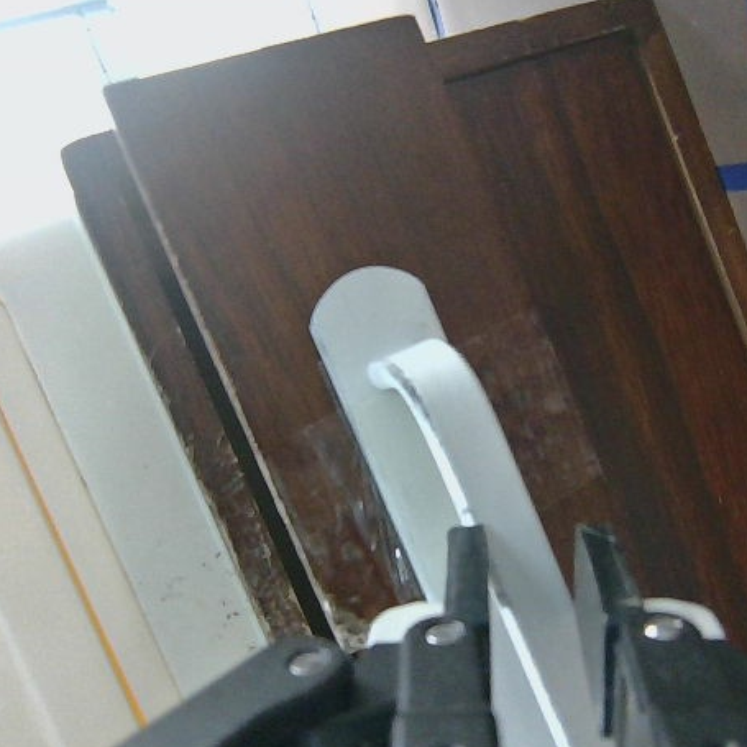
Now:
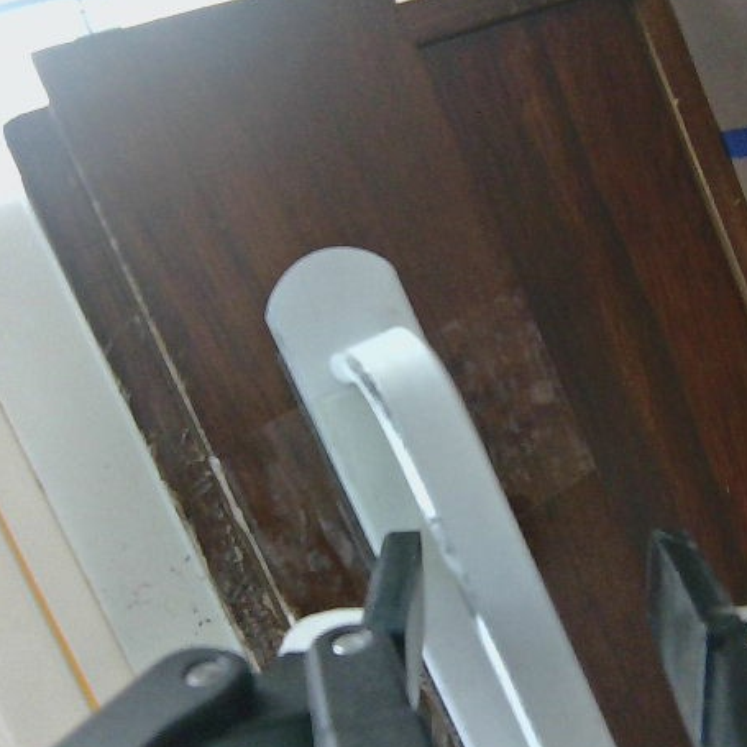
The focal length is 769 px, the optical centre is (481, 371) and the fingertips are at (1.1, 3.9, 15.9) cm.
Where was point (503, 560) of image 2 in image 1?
[528, 554]
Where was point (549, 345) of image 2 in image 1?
[561, 360]
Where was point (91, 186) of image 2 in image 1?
[154, 208]
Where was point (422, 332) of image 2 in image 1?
[450, 344]
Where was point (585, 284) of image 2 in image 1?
[590, 304]
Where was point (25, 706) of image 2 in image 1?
[63, 692]
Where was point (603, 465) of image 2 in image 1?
[608, 471]
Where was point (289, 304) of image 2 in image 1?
[332, 317]
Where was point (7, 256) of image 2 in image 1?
[59, 270]
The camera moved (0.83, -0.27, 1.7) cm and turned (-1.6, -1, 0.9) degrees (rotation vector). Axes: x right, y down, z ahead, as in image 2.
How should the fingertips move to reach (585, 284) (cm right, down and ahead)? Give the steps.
Match in image 1: (590, 304)
Lens distortion: small
Corrected for the turn = (590, 304) rotated by (1.6, 1, -0.9) degrees = (603, 280)
Disparity in x = 603 - 585 = 18 px
Pixels from centre = 603 - 481 = 122 px
Depth = (focal length * move right - pixels from centre * move ahead) / disparity = (769 * 0.83 - 122 * 1.7) / 18 = (638.27 - 207.4) / 18 = 430.87 / 18 = 23.9 cm
Right of the camera = (x - centre x) * depth / focal length = (585 - 481) * 23.9 / 769 = 3.2 cm
Down from the camera = (y - centre y) * depth / focal length = (284 - 371) * 23.9 / 769 = -2.7 cm
Offset = (right, down, depth) - fingertips = (3.2, -2.7, 23.9) - (1.1, 3.9, 15.9) = (2.1, -6.6, 8.0) cm
Is that point where the fingertips would close? no
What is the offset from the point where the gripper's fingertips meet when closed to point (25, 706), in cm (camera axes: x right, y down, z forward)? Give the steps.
Match in image 1: (63, 692)
Lens distortion: small
Corrected for the turn = (63, 692) rotated by (1.6, 1, -0.9) degrees = (90, 671)
Disparity in x = 90 - 25 = 65 px
Pixels from centre = 90 - 481 = -391 px
Depth = (focal length * move right - pixels from centre * move ahead) / disparity = (769 * 0.83 - (-391) * 1.7) / 65 = (638.27 - (-664.7)) / 65 = 1302.97 / 65 = 20.0 cm
Right of the camera = (x - centre x) * depth / focal length = (25 - 481) * 20.0 / 769 = -11.9 cm
Down from the camera = (y - centre y) * depth / focal length = (706 - 371) * 20.0 / 769 = 8.7 cm
Offset = (right, down, depth) - fingertips = (-11.9, 8.7, 20.0) - (1.1, 3.9, 15.9) = (-13.0, 4.8, 4.1) cm
Is that point where the fingertips would close? no
